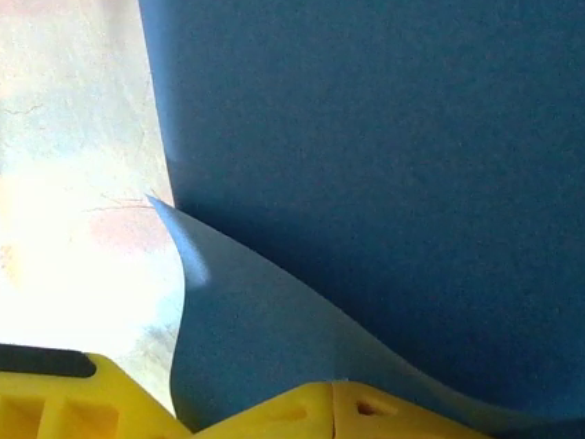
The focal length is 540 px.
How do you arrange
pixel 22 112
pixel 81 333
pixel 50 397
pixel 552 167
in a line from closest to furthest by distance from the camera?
pixel 552 167, pixel 50 397, pixel 22 112, pixel 81 333

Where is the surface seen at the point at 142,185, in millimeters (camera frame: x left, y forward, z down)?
(35, 128, -8)

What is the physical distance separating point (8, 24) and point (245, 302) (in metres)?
0.119

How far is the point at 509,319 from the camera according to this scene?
0.204 feet

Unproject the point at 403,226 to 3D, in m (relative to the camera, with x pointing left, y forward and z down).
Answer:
(-0.015, 0.070, 0.001)

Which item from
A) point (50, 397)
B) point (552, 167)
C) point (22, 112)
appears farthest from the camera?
point (22, 112)

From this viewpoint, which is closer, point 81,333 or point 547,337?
point 547,337

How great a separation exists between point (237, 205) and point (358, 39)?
0.138ft

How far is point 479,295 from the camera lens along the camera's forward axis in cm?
6.4

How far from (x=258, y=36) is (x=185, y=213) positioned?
0.044 metres

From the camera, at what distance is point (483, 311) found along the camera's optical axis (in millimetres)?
64

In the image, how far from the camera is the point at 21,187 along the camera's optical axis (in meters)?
0.213

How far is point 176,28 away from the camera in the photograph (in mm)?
95

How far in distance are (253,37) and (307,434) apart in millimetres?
57

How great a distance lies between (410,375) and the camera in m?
0.077

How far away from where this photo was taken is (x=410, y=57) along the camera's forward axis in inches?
2.38

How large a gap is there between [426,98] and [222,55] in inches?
1.56

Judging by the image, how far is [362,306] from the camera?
81mm

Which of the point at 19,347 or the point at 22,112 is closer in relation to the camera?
the point at 19,347

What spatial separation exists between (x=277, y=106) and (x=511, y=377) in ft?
0.161

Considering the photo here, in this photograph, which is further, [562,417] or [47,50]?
[47,50]

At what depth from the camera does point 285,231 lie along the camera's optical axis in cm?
9.0

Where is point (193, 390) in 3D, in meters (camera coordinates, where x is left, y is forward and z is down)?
(0.024, 0.134, 0.042)
